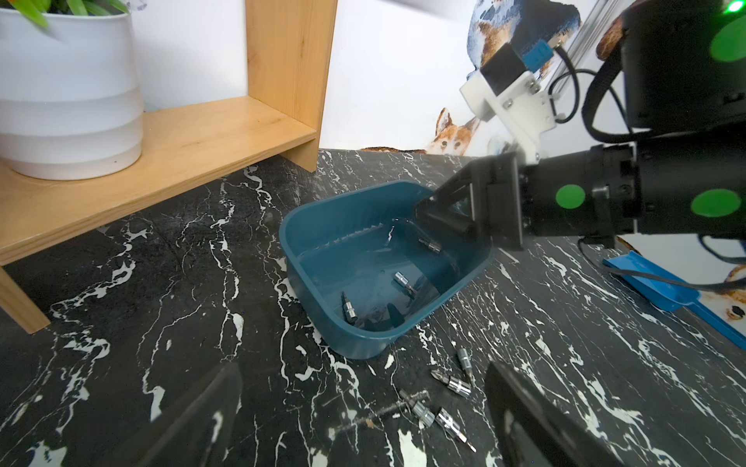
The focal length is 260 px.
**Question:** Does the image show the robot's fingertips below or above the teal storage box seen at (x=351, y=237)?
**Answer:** Below

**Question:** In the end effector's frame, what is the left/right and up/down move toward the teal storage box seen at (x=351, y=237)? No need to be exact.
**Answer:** 1 inch left / 3 inches down

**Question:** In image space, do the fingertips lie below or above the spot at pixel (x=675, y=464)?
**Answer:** Above

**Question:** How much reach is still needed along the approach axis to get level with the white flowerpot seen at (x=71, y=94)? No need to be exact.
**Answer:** Roughly 5 inches

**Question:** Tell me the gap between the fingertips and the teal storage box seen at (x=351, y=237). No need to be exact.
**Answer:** Roughly 11 inches

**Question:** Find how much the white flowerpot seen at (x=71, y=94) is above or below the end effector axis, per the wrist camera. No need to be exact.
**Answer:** 3 inches up

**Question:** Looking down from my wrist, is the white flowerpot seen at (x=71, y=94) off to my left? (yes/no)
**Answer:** Yes

